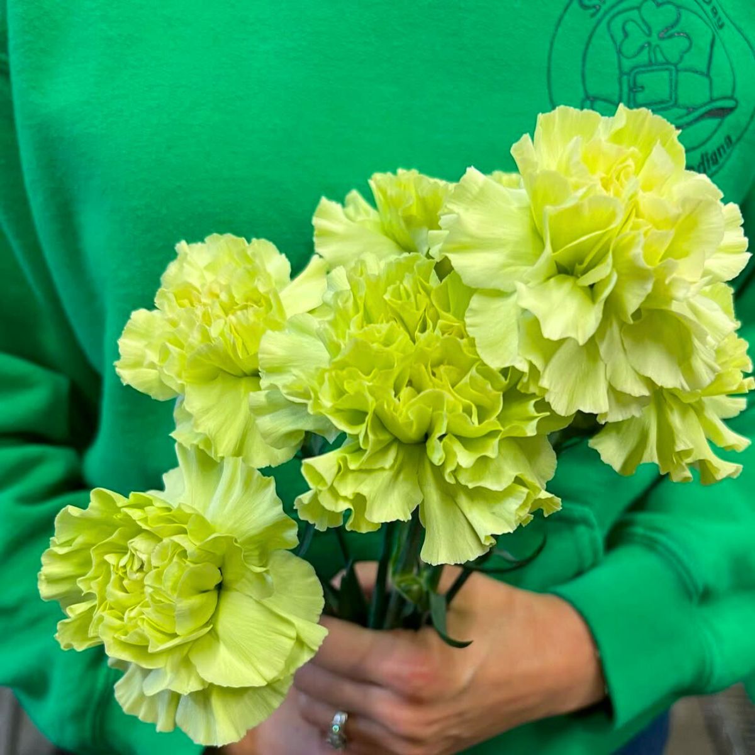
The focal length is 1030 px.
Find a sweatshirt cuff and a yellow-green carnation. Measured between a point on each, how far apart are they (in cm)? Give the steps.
Sweatshirt cuff: pixel (639, 629), depth ≈ 44.6 cm
Yellow-green carnation: pixel (411, 412), depth ≈ 26.3 cm
Gap in the image plane ≈ 14.4 cm
Depth gap = 44.6 − 26.3 = 18.3 cm
Distance = √(gap in the image plane² + depth gap²) = √(14.4² + 18.3²) = 23.3 cm
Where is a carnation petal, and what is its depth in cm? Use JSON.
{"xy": [489, 233], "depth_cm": 26.4}
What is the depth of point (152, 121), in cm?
39.6
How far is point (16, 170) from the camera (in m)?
0.43
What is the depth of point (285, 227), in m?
0.41
